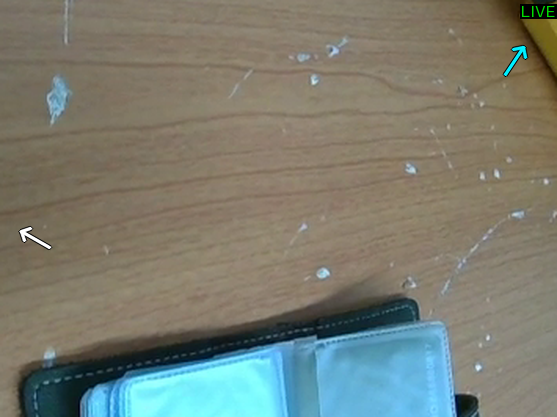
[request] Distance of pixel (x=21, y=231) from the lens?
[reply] 15.3 cm
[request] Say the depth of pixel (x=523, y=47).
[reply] 33.7 cm
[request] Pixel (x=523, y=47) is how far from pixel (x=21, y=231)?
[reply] 27.9 cm
